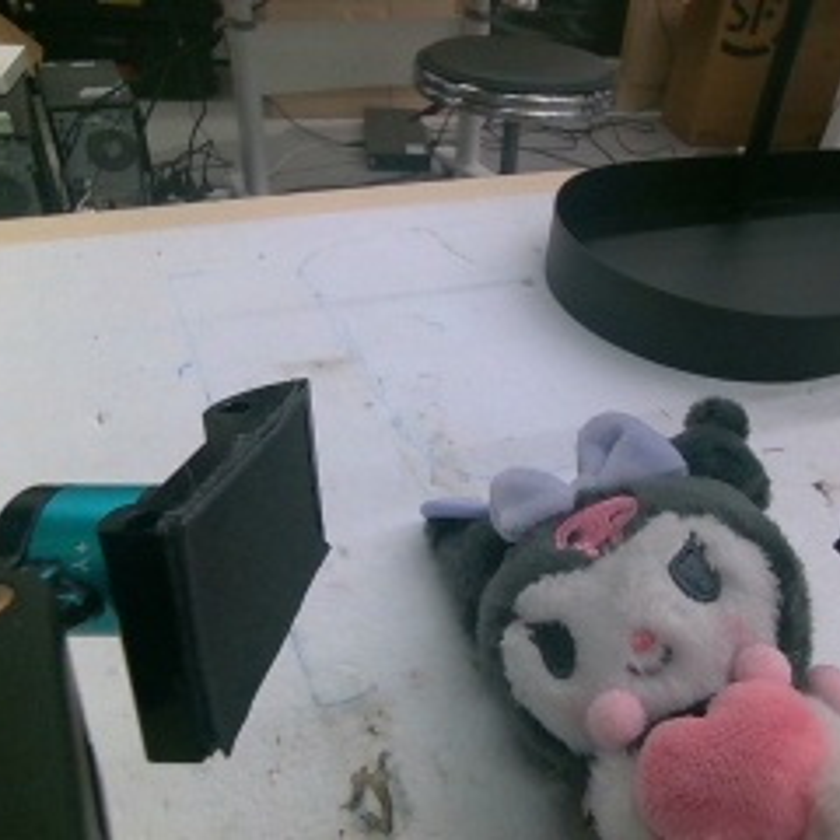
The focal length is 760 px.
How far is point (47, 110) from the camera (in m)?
1.307
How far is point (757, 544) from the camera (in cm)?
14.6
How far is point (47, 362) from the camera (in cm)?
25.8
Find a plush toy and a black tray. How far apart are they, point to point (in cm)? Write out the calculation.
Plush toy: at (624, 568), depth ≈ 14.3 cm
Black tray: at (782, 267), depth ≈ 38.0 cm
Offset in the image plane ≈ 15.3 cm
Depth offset = 38.0 − 14.3 = 23.7 cm
Distance = √(offset in the image plane² + depth offset²) = √(15.3² + 23.7²) = 28.2 cm
